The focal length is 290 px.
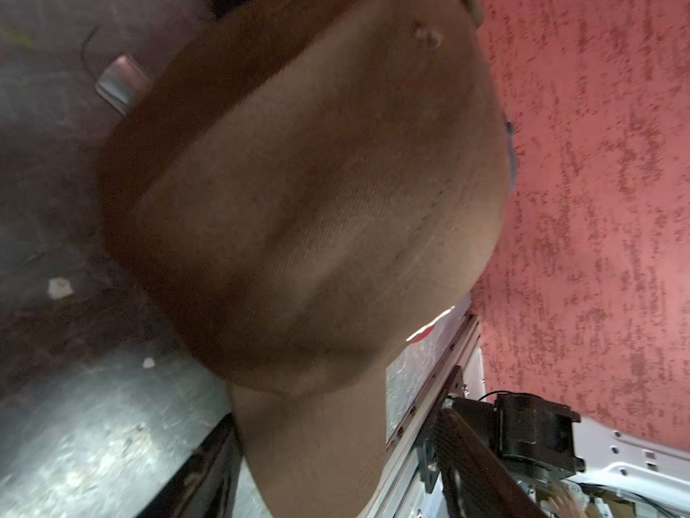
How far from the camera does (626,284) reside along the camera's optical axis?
0.55m

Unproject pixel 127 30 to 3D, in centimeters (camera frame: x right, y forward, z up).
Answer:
(-9.6, 12.8, 9.4)

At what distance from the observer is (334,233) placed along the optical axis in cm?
7.3

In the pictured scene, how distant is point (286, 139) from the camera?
2.93 inches

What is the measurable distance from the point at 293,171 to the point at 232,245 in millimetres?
23

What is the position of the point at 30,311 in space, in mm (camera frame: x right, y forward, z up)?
(-108, 99, -17)

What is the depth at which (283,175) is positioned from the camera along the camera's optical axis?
7.4 cm

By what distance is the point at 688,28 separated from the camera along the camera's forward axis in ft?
1.51

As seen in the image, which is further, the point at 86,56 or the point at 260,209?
the point at 86,56

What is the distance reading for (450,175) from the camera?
7.3cm

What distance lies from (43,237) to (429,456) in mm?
409

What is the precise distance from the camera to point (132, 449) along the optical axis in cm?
12.1

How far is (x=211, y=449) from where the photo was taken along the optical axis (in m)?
0.08

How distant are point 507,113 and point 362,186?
67.8 cm

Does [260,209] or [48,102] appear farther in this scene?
[48,102]

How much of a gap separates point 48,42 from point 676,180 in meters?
0.76

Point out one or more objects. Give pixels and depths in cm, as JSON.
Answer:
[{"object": "metal buckle", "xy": [123, 82], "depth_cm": 12.5}]
